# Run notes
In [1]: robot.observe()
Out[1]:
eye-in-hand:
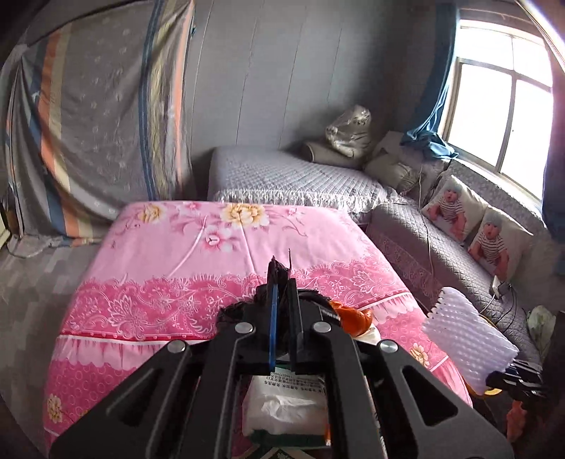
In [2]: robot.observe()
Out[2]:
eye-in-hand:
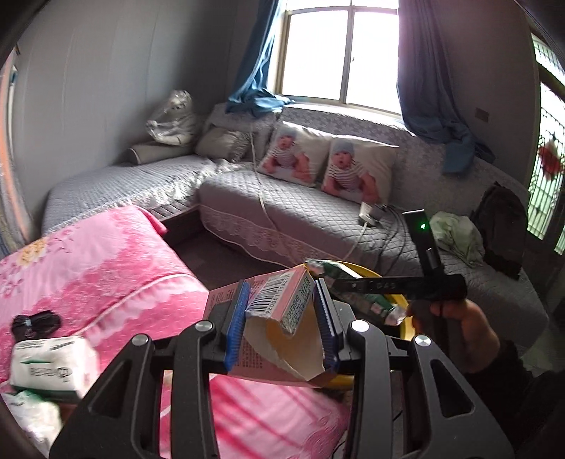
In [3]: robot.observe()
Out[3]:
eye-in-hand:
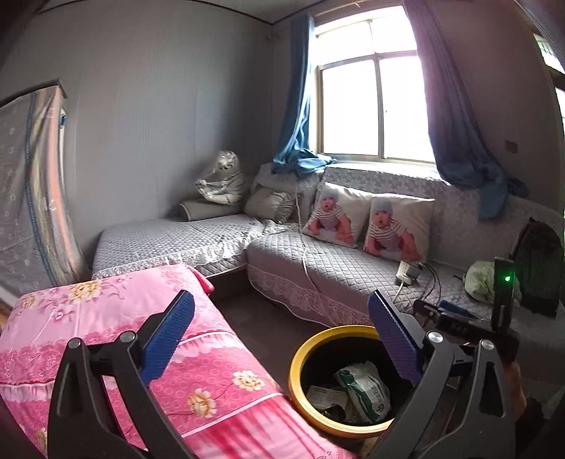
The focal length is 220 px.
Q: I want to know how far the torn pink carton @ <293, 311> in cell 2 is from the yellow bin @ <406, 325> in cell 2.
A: 33.3 cm.
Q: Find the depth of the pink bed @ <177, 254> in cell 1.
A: 40.7 cm.
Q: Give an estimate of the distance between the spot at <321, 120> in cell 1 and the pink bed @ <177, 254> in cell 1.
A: 190.1 cm.
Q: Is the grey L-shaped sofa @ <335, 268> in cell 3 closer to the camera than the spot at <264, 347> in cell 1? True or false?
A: False.
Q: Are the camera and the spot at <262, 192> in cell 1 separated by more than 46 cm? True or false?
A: True.
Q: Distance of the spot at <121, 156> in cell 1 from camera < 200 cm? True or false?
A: True.
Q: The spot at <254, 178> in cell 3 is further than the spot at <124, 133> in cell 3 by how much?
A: 82.5 cm.
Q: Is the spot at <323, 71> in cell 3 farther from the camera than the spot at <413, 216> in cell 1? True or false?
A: True.
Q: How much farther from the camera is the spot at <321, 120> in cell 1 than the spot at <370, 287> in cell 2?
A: 163.1 cm.
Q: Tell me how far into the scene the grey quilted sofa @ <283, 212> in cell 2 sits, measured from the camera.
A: 87.8 cm.
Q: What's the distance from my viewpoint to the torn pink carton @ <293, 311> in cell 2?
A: 9.2 cm.
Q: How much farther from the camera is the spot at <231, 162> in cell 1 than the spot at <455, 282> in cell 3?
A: 58.5 cm.
